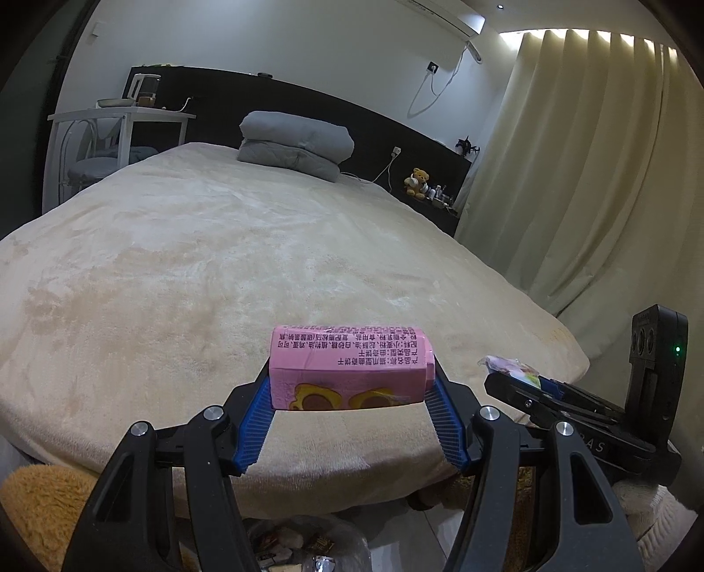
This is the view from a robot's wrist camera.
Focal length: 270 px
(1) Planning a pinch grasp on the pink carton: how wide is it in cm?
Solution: Best guess: 3.2 cm.
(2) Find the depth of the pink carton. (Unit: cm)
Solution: About 9.4 cm.
